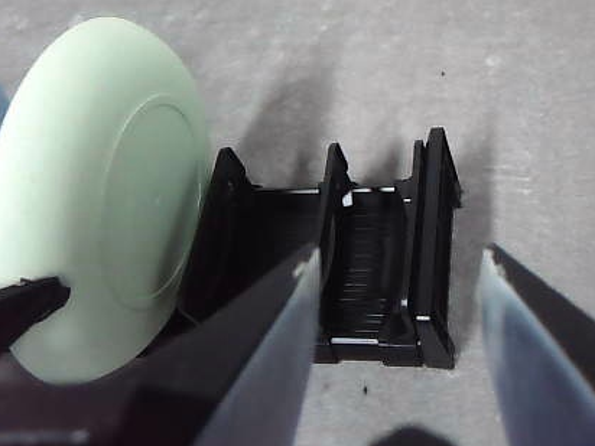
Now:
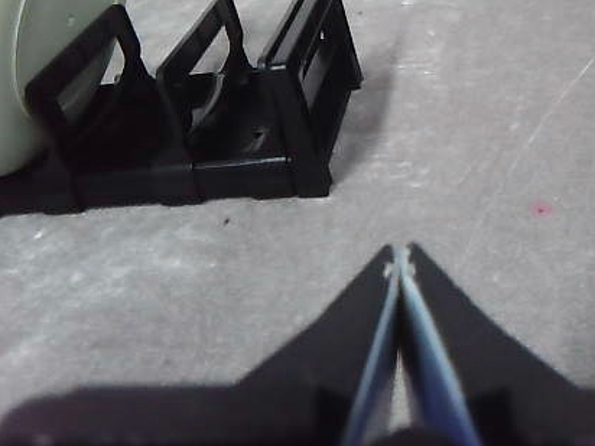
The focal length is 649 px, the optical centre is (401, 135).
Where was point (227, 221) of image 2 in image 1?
[366, 390]
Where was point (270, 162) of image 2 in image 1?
[402, 346]
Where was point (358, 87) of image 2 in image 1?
[459, 206]
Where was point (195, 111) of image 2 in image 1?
hidden
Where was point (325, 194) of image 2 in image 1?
[451, 366]
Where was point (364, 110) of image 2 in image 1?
[471, 245]
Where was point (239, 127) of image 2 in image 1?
[355, 270]
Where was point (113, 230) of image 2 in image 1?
hidden
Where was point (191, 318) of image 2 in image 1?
out of view
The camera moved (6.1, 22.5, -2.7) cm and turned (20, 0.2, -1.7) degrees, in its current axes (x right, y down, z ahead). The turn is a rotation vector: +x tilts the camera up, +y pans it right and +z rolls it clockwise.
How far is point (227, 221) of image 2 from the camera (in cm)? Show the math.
Same point in image 1: (366, 390)
Lens distortion: small
With the camera's turn undone = (366, 390) rotated by (-20, -0.2, 1.7) degrees = (342, 707)
Shift in y = 707 - 221 = 486 px
Pixels from centre = 707 - 135 = 572 px
Depth = (focal length * move down - pixels from centre * move ahead) / shift = (649 * 22.5 - 572 * (-2.7)) / 486 = (14602.5 - (-1544.4)) / 486 = 16146.9 / 486 = 33.2 cm
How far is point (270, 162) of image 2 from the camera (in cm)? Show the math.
Same point in image 1: (402, 346)
Lens distortion: small
With the camera's turn undone = (402, 346) rotated by (-20, -0.2, 1.7) degrees = (388, 642)
Shift in y = 642 - 162 = 480 px
Pixels from centre = 642 - 135 = 507 px
Depth = (focal length * move down - pixels from centre * move ahead) / shift = (649 * 22.5 - 507 * (-2.7)) / 480 = (14602.5 - (-1368.9)) / 480 = 15971.4 / 480 = 33.3 cm
